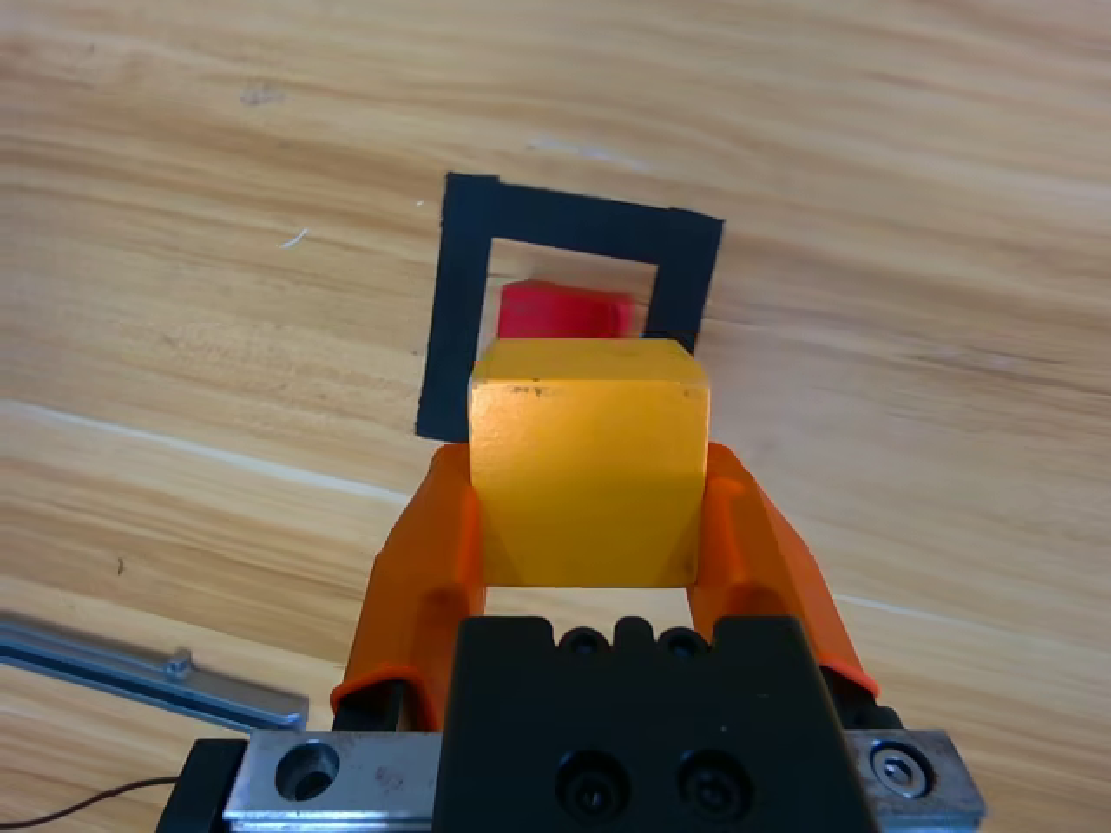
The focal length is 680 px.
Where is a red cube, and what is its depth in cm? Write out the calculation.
Position in the image: (565, 313)
Endpoints: (499, 309), (634, 309)
Apparent size = 634 − 499 = 135 px
Real size ≈ 5.0 cm
Distance = focal length × real size ÷ apparent size = 680 × 5.0 ÷ 135 = 25.2 cm
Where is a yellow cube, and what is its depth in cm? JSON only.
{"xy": [591, 459], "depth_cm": 12.4}
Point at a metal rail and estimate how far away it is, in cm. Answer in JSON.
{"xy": [148, 674], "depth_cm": 31.9}
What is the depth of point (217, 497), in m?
0.302
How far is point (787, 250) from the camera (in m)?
0.238
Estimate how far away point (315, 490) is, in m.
0.293
